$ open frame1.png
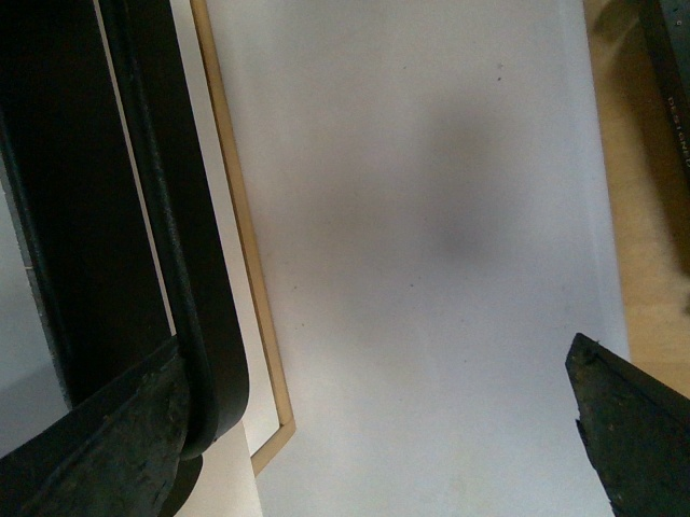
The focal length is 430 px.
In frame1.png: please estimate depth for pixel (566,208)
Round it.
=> Its depth is about 23 cm.
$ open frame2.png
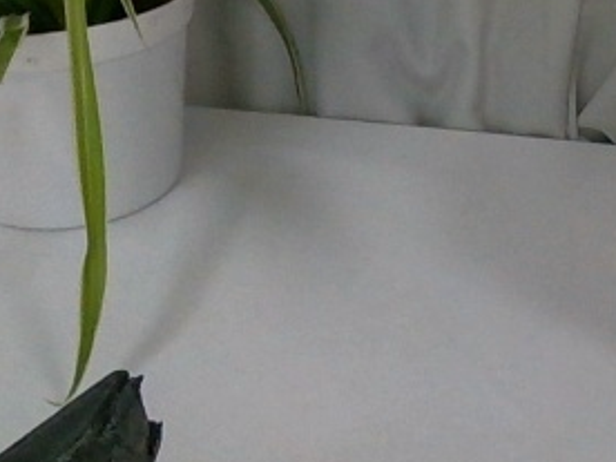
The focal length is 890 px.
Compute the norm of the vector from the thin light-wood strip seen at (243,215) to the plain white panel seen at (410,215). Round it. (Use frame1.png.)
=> It comes to 11 cm.
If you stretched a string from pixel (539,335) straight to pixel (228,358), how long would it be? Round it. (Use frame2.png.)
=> Estimated: 16 cm.
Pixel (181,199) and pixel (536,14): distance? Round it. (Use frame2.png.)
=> About 27 cm.
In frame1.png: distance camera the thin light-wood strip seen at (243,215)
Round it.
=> Roughly 29 cm.
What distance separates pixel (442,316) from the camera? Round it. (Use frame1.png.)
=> Close to 26 cm.
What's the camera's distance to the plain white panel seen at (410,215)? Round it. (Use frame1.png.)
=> Approximately 26 cm.
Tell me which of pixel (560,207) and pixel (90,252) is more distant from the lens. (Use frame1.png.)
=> Pixel (560,207).
